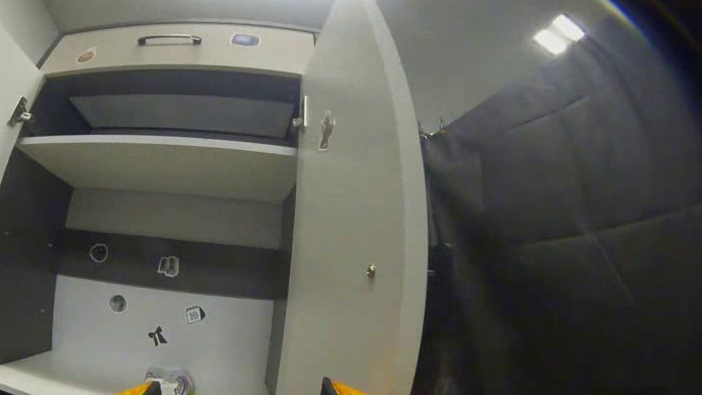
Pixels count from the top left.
From the lens, the point at x=59, y=162 is about forty centimetres away.
From where the picture was taken, the point at x=112, y=184 is about fifty-three centimetres away.
The shoe seen at x=171, y=387 and the point at x=154, y=59 are sixty centimetres apart.
The distance from the camera to the point at x=263, y=363 is fifty-six centimetres.
